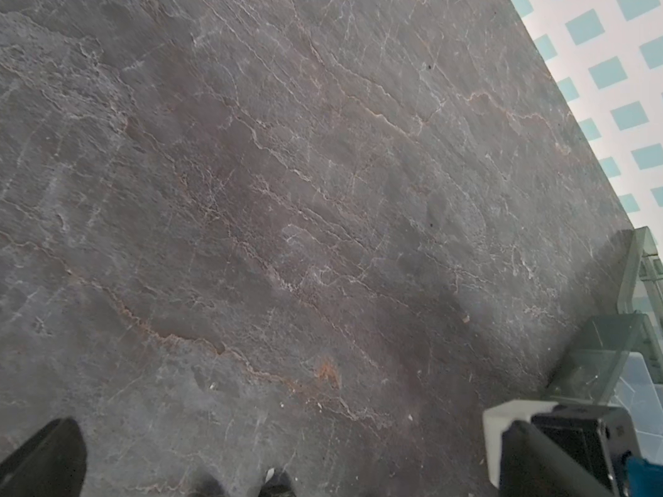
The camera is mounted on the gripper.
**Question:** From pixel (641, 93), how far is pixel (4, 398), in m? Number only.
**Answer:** 0.655

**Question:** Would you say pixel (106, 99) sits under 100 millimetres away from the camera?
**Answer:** No.

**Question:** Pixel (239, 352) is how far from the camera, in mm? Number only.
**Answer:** 220

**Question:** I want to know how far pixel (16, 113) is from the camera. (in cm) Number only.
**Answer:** 16.5

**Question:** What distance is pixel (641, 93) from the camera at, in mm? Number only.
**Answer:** 526

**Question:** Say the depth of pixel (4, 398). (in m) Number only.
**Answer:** 0.155

